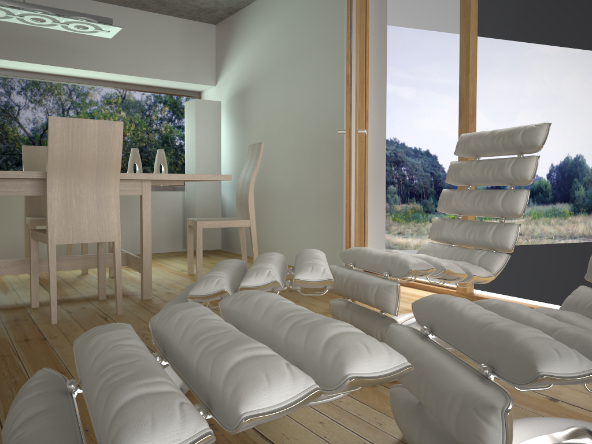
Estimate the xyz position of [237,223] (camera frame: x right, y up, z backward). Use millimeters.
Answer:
(-424, -123, -3736)

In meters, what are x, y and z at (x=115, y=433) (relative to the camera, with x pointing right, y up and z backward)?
(-0.23, -0.28, -0.64)

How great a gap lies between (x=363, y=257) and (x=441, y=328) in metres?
1.09

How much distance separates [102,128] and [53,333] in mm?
1021

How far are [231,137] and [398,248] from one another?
553 inches

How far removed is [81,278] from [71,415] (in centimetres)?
316

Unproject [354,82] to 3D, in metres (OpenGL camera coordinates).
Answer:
(0.34, 0.72, -2.98)

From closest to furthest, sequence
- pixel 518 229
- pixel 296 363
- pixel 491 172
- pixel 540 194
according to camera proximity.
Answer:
pixel 296 363, pixel 518 229, pixel 491 172, pixel 540 194

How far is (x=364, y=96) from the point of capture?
12.5ft

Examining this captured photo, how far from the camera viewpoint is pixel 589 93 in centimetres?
252

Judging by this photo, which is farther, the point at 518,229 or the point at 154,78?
the point at 154,78

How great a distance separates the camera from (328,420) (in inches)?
58.3

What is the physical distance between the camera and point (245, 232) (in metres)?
5.11

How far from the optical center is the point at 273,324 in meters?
0.98

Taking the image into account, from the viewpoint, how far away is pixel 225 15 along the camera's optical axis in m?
5.27

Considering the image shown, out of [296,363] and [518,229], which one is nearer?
[296,363]

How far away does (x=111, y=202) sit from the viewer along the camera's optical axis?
2.71 meters

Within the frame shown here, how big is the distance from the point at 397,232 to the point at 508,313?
57.4ft

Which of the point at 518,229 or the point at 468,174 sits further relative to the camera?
the point at 468,174

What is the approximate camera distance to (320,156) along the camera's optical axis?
4074mm

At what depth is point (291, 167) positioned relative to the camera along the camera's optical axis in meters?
4.42

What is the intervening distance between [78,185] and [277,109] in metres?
2.31

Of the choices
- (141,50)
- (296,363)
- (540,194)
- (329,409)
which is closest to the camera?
(296,363)
